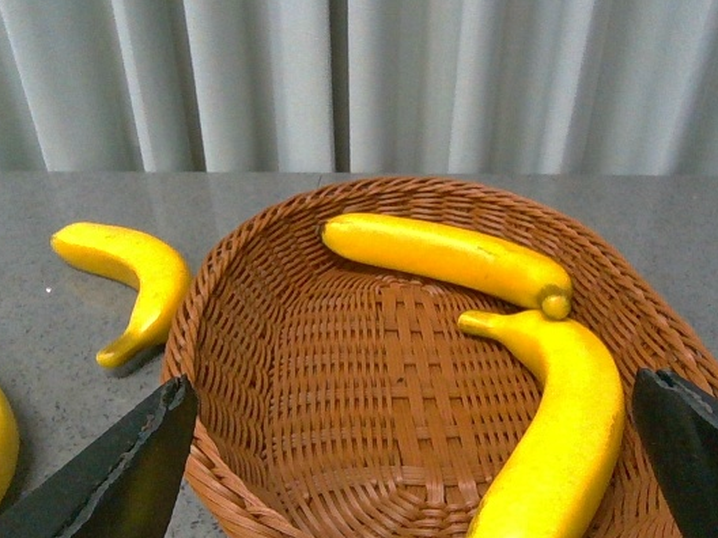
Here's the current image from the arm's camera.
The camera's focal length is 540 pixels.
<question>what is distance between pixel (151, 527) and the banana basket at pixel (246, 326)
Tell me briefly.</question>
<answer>Close to 240 mm.</answer>
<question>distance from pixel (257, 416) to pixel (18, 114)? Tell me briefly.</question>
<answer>About 569 mm apart.</answer>
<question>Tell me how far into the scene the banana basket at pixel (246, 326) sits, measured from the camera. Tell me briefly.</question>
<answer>It's 320 mm away.</answer>
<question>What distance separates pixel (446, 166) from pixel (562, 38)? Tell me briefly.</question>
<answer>Around 185 mm.</answer>
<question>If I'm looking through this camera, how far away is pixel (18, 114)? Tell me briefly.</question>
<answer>Approximately 636 mm.</answer>
